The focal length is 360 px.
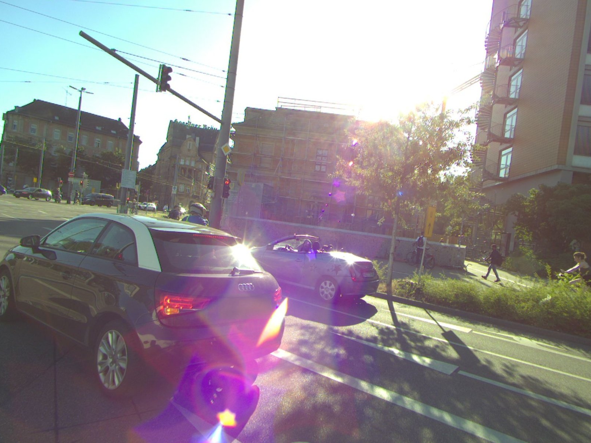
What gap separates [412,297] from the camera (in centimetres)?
993

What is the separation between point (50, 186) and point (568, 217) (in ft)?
305

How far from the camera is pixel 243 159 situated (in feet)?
134

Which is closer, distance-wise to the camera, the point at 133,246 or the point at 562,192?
the point at 133,246

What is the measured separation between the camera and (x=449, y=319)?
26.9 feet

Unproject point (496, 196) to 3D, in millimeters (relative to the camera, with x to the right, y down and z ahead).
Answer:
(19302, -2330, 34080)

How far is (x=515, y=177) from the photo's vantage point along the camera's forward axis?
3183 centimetres

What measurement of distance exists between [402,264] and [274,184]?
23.6 metres

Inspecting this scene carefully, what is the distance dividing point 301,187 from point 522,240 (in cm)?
2128

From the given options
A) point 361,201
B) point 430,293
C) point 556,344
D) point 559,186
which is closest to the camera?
point 556,344

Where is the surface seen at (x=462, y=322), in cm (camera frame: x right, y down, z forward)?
(382, 222, 808)

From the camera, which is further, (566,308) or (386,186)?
(386,186)

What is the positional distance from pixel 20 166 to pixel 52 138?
11.2m

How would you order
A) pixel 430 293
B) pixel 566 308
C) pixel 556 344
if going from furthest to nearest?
1. pixel 430 293
2. pixel 566 308
3. pixel 556 344

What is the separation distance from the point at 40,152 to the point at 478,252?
252ft

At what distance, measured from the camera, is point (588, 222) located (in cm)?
2103

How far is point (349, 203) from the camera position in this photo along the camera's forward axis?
39.4 meters

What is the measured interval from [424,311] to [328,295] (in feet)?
8.50

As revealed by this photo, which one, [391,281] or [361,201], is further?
[361,201]

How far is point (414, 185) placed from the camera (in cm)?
969

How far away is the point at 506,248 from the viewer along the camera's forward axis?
87.9ft

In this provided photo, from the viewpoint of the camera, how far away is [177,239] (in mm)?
3323

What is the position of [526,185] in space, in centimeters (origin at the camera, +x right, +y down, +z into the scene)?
(1990, -295, 3049)
